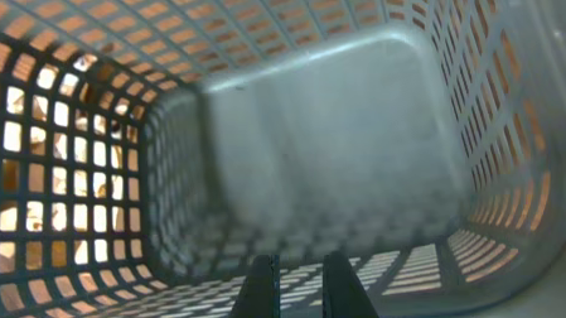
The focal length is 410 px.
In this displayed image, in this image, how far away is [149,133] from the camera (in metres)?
0.515

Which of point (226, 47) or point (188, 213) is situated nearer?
point (226, 47)

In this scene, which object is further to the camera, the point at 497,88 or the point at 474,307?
the point at 497,88

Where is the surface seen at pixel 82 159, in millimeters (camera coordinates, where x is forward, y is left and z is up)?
(444, 212, 0)

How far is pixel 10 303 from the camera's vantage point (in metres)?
0.333

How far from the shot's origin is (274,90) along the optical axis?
467 mm

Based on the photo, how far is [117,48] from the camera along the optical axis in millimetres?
420

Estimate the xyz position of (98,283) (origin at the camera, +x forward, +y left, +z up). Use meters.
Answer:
(0.407, 0.175, -0.118)

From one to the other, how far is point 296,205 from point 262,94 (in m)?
0.135

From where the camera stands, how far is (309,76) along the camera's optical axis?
45.3 centimetres

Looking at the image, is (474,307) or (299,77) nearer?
(474,307)

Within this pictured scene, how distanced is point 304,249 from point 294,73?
0.631 feet

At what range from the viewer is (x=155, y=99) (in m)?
0.511

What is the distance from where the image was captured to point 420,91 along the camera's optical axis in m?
0.400

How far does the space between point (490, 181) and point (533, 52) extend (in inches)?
6.08

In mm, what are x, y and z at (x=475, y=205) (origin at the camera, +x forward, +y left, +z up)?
(354, -170, -41)

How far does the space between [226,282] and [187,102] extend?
0.219 m

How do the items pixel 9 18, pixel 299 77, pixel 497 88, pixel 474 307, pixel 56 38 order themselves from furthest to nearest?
pixel 299 77 > pixel 56 38 > pixel 9 18 > pixel 497 88 > pixel 474 307

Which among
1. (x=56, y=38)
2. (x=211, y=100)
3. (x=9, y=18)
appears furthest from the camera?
(x=211, y=100)

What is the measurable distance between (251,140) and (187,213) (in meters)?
0.113

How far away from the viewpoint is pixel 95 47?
1.354ft

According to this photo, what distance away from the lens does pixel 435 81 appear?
1.291ft
